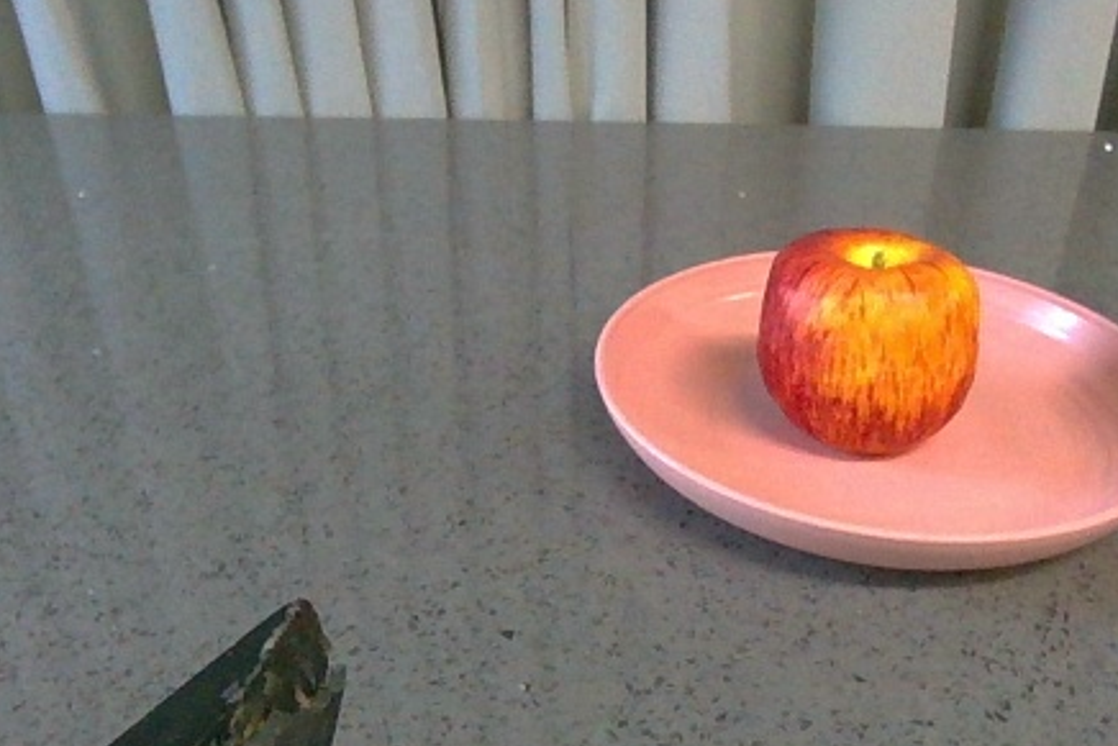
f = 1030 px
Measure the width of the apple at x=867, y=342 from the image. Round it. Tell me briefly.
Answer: Approximately 7 centimeters.
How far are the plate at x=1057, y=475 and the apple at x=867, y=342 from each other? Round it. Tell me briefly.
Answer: I get 8 centimeters.
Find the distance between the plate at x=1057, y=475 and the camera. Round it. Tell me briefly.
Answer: That's 33 centimeters.
